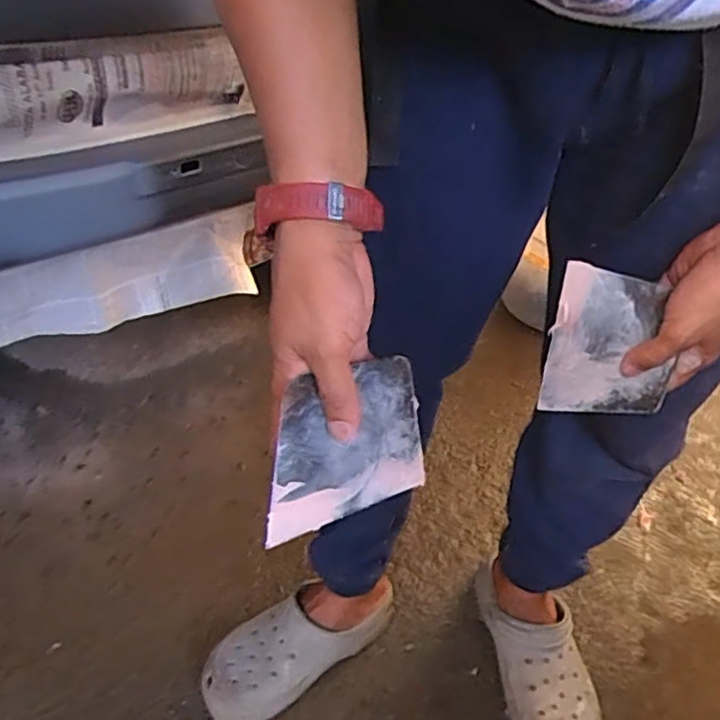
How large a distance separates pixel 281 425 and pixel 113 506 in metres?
0.766

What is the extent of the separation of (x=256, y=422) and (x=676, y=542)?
77.2 cm

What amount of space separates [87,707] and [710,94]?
3.069 ft

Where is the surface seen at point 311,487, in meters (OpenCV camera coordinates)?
(-0.030, 0.079, 0.391)

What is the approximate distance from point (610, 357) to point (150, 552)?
2.493 feet

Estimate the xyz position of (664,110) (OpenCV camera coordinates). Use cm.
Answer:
(21.0, -17.2, 43.3)

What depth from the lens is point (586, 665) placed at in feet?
2.924

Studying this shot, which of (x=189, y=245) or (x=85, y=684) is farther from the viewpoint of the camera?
(x=189, y=245)

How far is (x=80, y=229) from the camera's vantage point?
2.566 feet

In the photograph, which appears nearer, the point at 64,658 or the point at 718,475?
the point at 64,658

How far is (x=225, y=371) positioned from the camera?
131.5 centimetres

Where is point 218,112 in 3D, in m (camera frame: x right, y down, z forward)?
(-0.192, -0.337, 0.854)

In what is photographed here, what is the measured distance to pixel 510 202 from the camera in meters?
0.554

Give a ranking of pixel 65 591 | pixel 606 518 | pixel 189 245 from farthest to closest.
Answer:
pixel 189 245 → pixel 65 591 → pixel 606 518

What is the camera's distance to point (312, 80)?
1.167ft

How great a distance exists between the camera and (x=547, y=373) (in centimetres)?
55.2

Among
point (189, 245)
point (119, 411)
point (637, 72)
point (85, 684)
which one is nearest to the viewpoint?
point (637, 72)

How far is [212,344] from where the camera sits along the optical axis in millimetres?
1356

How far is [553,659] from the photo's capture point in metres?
0.832

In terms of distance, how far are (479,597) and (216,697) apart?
40.8cm

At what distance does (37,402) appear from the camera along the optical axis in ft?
3.796

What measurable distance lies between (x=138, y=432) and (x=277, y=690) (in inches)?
21.36

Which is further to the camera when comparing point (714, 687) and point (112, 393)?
point (112, 393)
